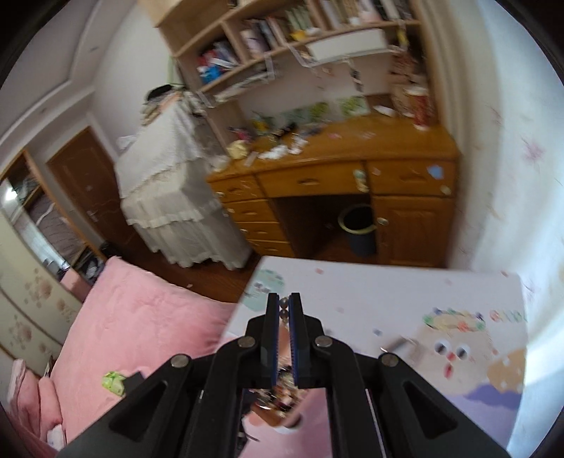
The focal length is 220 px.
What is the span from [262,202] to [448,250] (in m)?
0.927

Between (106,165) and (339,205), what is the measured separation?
3.274 meters

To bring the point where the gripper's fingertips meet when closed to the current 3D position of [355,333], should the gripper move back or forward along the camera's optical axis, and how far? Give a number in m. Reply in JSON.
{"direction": "forward", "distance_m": 0.226}

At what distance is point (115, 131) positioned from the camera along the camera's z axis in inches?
72.88

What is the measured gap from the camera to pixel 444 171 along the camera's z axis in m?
0.537

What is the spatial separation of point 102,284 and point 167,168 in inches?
45.05

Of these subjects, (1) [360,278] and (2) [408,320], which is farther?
(1) [360,278]

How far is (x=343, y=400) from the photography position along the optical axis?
45mm

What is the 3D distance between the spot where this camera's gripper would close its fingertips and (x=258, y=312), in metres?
0.372

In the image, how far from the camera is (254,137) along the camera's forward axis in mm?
1265

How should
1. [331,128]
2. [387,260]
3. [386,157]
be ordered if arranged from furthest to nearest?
[387,260], [331,128], [386,157]

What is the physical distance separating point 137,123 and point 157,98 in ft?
3.099

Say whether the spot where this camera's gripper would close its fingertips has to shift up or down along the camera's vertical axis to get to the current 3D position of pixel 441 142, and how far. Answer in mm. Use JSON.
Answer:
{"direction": "up", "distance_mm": 384}

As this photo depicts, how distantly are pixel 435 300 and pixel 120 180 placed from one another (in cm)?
262.2

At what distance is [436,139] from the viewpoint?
0.558 metres

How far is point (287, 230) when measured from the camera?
1190 millimetres

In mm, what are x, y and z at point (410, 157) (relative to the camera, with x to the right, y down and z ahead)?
(412, -276, 568)

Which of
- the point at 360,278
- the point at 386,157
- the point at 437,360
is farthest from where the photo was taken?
the point at 386,157

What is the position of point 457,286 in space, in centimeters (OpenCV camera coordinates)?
(34.1, 8.7, 31.5)

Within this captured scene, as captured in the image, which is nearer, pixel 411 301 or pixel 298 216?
pixel 411 301

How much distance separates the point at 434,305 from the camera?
31.8 centimetres

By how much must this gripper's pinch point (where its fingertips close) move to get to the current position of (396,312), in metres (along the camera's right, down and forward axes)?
(0.209, 0.094, 0.218)

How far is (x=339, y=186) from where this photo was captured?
0.796 m

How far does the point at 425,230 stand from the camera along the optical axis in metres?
0.751

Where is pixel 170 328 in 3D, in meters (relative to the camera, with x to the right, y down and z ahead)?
(-0.438, 0.335, 0.709)

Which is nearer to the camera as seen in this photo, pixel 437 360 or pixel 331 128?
pixel 437 360

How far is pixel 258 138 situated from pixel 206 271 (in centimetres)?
112.0
